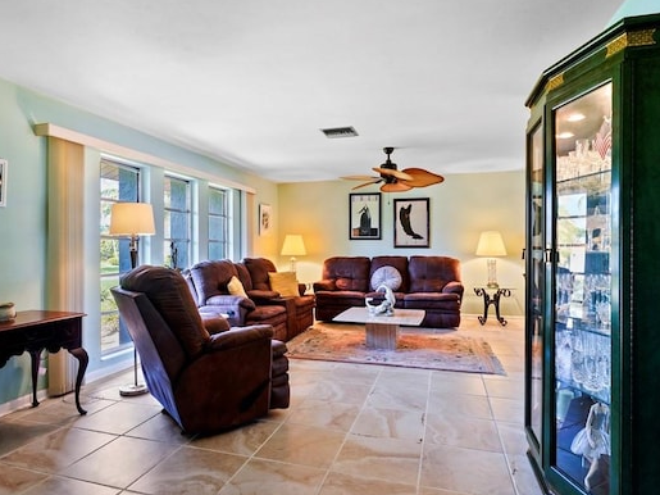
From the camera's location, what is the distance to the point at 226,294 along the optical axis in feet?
15.7

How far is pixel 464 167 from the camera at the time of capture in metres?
6.21

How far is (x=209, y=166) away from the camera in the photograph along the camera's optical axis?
540 cm

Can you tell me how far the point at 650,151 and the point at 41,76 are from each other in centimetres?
361

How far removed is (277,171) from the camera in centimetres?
644

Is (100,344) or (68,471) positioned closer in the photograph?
(68,471)

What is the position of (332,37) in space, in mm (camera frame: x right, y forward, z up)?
(12, 2355, 1227)

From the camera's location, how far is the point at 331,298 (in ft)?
20.4

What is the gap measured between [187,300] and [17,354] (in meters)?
1.12

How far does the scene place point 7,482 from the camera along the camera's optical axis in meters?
1.97

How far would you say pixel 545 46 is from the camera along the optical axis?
2.53 m

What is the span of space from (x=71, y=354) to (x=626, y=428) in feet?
11.6

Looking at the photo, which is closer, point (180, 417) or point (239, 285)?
point (180, 417)

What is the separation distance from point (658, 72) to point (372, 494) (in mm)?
2102

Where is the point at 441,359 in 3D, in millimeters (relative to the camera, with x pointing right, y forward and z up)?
(1162, 4152, -1176)

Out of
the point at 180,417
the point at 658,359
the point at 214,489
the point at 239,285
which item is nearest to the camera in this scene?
the point at 658,359

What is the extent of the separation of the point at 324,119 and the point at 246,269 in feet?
8.39

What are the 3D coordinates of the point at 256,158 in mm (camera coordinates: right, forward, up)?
(-1013, 5491, 1226)

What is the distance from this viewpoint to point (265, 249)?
7046 mm

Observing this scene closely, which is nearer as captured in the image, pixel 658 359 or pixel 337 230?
pixel 658 359

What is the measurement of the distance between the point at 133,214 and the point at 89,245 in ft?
2.22

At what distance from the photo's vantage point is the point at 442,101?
3.45m

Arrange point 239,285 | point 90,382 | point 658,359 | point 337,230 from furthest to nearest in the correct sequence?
point 337,230 > point 239,285 > point 90,382 > point 658,359
